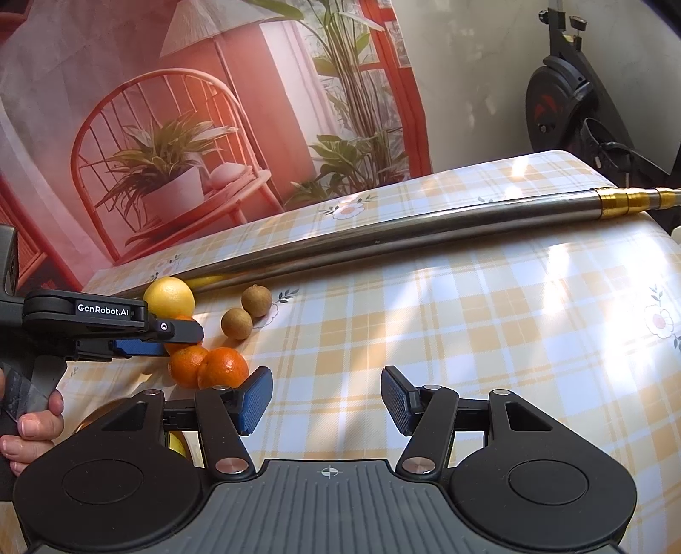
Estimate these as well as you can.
[request] Depth estimate for pixel (397, 298), please. I need it in mm.
[reply] about 239 mm
[request] Depth estimate for pixel (121, 423), please. I need it in mm.
[reply] about 66 mm
[request] Depth estimate for pixel (132, 347), please. I need it in mm.
[reply] about 237 mm
[request] Depth estimate for pixel (451, 153), please. I need it in mm.
[reply] about 1167 mm
[request] Depth estimate for pixel (90, 178), please. I need it in mm.
[reply] about 503 mm
[request] Depth estimate for pixel (302, 296), please. I need it in mm.
[reply] about 278 mm
